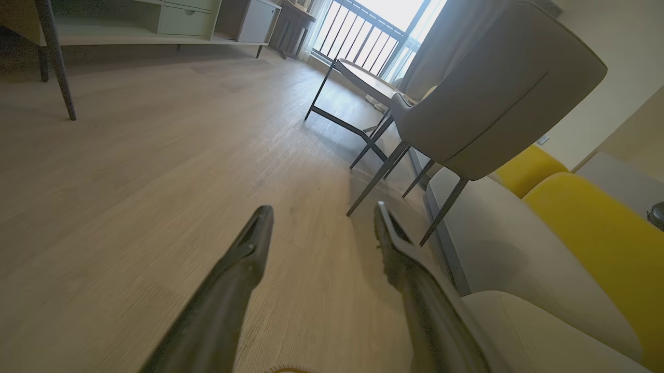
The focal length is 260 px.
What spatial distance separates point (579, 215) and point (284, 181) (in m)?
1.68

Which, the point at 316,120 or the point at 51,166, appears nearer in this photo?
the point at 51,166

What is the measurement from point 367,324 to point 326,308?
141 millimetres

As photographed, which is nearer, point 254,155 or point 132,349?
point 132,349

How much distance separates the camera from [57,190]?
0.63 m

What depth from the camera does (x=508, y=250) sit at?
937 mm

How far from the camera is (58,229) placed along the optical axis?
0.56 meters

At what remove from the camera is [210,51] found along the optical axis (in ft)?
7.10

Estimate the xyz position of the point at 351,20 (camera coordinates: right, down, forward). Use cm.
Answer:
(32.3, -233.7, 373.1)

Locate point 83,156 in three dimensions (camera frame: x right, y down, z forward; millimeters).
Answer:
(-764, -64, 751)

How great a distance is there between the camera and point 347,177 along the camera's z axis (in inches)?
58.56

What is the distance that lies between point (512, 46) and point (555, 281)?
2.504ft

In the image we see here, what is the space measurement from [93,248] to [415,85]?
365.3 cm

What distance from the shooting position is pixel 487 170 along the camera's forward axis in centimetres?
100.9

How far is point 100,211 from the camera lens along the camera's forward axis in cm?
64.8

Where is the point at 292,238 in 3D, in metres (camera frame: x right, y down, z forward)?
(-0.136, 0.221, 0.898)

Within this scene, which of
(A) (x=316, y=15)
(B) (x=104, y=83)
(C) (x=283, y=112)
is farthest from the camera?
(A) (x=316, y=15)

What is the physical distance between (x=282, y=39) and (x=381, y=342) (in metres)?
3.72

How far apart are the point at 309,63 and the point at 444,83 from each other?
3.37 m

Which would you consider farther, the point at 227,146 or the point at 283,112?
the point at 283,112

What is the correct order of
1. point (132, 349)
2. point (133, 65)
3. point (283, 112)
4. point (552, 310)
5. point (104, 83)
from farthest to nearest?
point (283, 112) > point (133, 65) > point (104, 83) > point (552, 310) > point (132, 349)

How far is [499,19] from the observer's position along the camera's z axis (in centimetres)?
70.0

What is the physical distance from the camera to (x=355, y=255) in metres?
0.98
